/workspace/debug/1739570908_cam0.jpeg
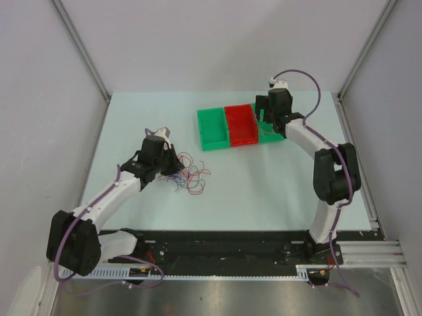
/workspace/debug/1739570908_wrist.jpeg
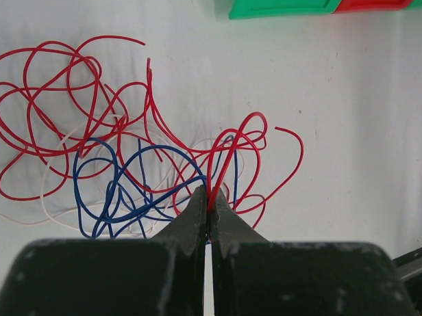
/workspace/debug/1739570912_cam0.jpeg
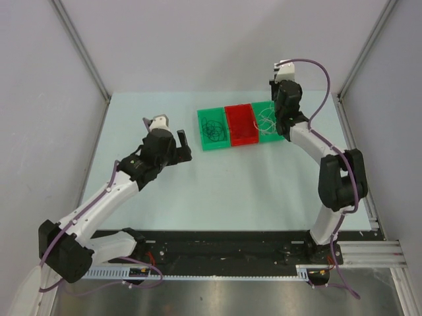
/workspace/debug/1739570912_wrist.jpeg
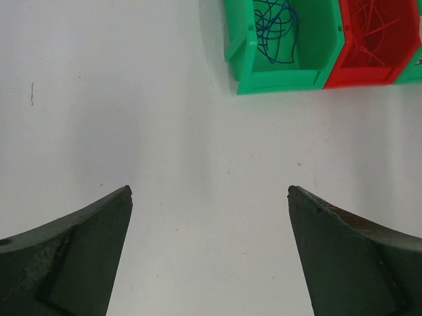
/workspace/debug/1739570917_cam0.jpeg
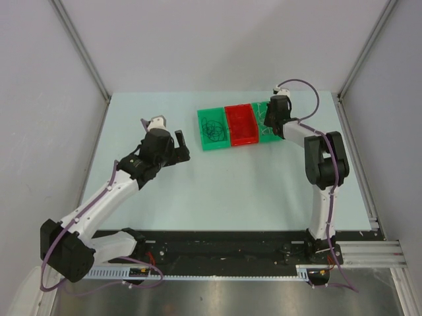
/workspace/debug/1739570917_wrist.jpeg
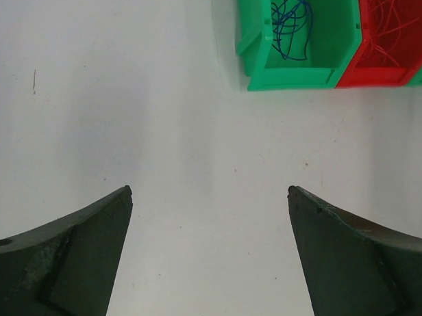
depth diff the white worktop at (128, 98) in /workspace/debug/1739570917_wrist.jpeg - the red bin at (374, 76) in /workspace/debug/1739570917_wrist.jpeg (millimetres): -46
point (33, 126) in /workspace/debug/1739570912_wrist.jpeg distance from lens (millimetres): 289
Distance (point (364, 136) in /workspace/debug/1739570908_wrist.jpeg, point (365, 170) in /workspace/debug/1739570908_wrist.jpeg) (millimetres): 49
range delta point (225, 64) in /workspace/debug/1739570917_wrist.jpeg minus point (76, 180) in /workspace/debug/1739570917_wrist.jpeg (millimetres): 51
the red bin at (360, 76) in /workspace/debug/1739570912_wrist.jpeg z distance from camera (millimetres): 361
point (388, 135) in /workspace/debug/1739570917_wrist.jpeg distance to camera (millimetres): 404
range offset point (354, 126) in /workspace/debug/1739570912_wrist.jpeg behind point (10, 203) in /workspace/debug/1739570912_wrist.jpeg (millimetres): 122
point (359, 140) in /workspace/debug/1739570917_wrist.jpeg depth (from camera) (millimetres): 389
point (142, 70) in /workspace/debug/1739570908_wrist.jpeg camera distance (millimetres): 224
